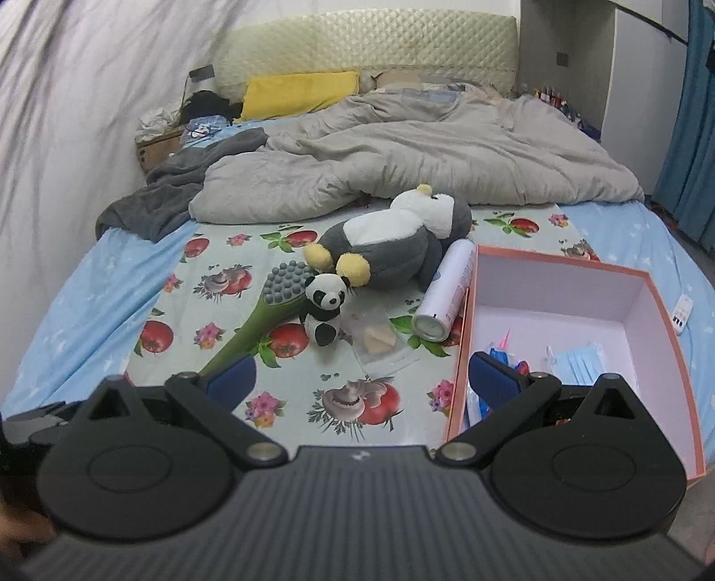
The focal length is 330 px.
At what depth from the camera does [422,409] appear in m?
0.404

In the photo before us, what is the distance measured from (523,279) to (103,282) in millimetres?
904

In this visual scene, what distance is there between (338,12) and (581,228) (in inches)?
66.00

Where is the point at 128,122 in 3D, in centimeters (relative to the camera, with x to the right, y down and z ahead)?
(-132.4, -86.8, 137.7)

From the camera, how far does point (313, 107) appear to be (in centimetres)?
149.8

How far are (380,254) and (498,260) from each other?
176mm

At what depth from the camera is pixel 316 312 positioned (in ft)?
1.509

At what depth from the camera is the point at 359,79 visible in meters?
1.602

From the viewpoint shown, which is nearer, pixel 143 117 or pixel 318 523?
pixel 318 523

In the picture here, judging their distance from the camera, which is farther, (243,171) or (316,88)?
(316,88)

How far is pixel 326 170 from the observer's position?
784 mm

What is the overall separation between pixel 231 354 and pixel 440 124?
0.851m

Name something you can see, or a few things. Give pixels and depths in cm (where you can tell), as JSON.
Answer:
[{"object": "white spray can", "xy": [443, 295], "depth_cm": 48.2}, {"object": "quilted headboard", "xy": [366, 39], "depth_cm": 151.3}, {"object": "yellow pillow", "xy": [300, 94], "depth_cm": 151.6}, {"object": "small panda plush", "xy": [324, 305], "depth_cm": 44.6}, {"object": "dark grey blanket", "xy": [179, 188], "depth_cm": 87.2}, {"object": "clear packet", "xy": [380, 339]}]

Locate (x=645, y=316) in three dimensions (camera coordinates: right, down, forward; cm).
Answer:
(44.0, 6.2, 37.5)

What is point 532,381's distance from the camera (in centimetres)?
8.3

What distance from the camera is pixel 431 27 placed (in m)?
1.445

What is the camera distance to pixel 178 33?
1.384 m

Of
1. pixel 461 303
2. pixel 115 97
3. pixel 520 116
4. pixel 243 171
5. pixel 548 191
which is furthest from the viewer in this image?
pixel 115 97
